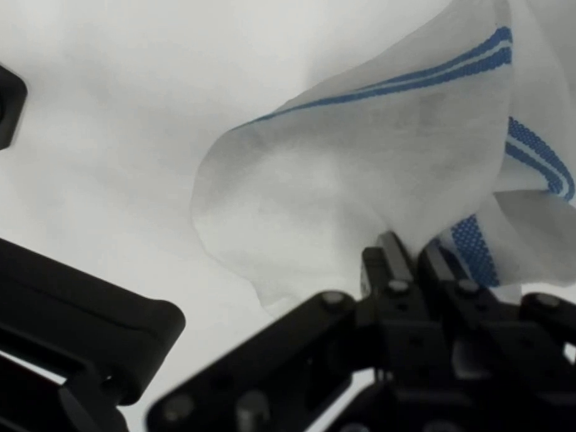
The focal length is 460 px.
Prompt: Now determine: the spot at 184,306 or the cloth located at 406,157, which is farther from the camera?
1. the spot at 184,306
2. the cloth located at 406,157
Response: 1

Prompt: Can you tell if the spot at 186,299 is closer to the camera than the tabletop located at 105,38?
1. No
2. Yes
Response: 1

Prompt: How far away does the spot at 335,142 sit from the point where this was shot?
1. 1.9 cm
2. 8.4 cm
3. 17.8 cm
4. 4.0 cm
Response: 3

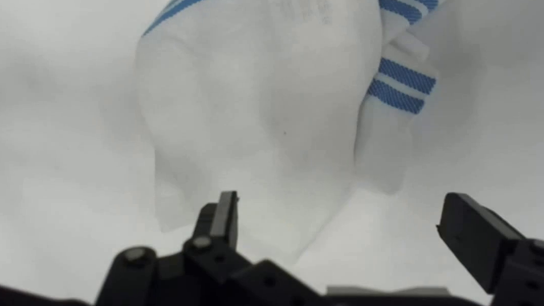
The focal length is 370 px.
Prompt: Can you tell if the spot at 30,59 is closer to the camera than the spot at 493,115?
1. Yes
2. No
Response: 2

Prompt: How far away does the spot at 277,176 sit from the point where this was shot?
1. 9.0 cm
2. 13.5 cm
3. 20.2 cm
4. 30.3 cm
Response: 4

